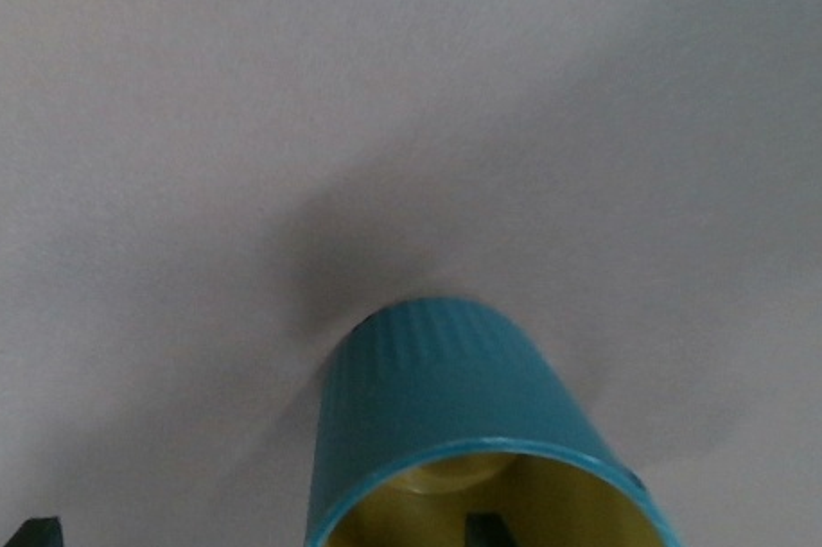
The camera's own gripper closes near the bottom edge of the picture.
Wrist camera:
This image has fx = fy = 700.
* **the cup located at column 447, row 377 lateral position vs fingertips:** Right 4 cm
